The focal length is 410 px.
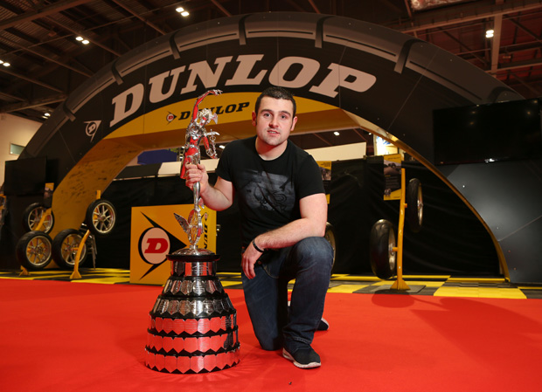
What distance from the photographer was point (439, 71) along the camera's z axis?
13.6ft

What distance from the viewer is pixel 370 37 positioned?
4383 millimetres

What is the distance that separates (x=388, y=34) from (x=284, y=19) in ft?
4.02

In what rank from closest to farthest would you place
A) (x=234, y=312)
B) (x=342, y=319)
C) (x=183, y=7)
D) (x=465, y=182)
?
(x=234, y=312), (x=342, y=319), (x=465, y=182), (x=183, y=7)

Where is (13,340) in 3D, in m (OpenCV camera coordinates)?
(-1.07, 0.60, 1.72)

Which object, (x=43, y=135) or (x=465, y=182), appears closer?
(x=465, y=182)

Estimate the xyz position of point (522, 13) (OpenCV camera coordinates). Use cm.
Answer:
(461, -335, 758)

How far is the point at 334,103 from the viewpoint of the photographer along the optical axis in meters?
4.41

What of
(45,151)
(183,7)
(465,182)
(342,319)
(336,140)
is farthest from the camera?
(336,140)

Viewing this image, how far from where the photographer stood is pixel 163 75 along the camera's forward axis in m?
5.42

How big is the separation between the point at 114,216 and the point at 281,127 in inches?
175

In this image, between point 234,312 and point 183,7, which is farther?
point 183,7

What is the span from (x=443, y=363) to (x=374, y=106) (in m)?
3.32

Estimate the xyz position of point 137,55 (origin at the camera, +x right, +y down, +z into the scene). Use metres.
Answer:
(-1.84, -1.94, 5.69)

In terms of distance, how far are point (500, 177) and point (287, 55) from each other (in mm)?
2585

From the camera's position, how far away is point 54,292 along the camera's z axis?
359 cm

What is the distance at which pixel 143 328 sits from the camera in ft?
6.47

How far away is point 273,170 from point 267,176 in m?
0.03

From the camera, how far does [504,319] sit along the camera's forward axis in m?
2.18

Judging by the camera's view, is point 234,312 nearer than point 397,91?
Yes

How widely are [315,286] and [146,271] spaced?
3.28 metres

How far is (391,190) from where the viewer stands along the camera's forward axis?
4020mm

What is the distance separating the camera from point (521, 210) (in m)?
3.93
